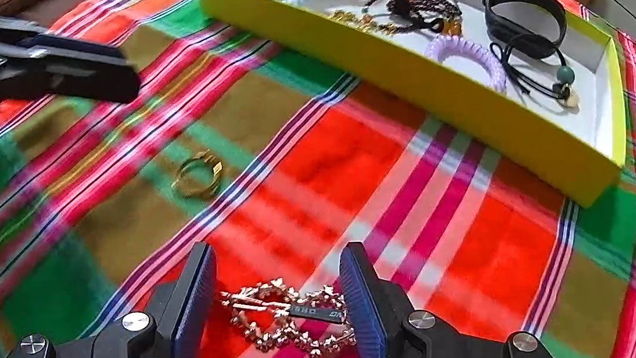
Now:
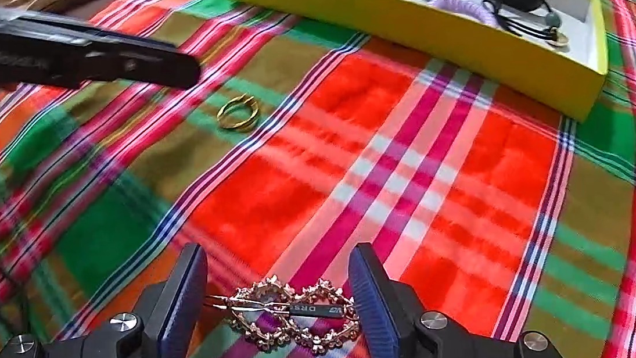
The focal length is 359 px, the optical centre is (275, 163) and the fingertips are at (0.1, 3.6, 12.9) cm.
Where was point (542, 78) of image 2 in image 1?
[551, 158]
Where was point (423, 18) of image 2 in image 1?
[420, 68]
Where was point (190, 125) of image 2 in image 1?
[143, 182]
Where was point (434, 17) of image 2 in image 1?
[432, 70]
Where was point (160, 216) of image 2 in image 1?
[106, 297]
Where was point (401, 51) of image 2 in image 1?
[393, 104]
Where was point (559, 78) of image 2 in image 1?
[570, 161]
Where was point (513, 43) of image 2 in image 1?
[521, 113]
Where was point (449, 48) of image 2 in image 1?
[448, 107]
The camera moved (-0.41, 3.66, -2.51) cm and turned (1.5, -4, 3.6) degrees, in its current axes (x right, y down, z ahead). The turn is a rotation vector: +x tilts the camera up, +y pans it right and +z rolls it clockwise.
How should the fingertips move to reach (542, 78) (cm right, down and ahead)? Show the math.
Match in image 1: (551, 158)
Lens distortion: too large to triangulate
Estimated depth ≈ 14.2 cm
Right of the camera ≈ 13.7 cm
Down from the camera ≈ -4.3 cm
Offset = (right, down, depth) − fingertips = (13.7, -4.3, 14.2) − (0.1, 3.6, 12.9) = (13.6, -7.9, 1.3) cm
Between the fingers? no
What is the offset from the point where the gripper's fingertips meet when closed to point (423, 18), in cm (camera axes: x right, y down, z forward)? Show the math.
Match in image 1: (420, 68)
Lens distortion: too large to triangulate
Estimated depth ≈ 17.1 cm
Right of the camera ≈ 8.0 cm
Down from the camera ≈ -7.8 cm
Offset = (right, down, depth) − fingertips = (8.0, -7.8, 17.1) − (0.1, 3.6, 12.9) = (7.9, -11.4, 4.2) cm
Between the fingers? no
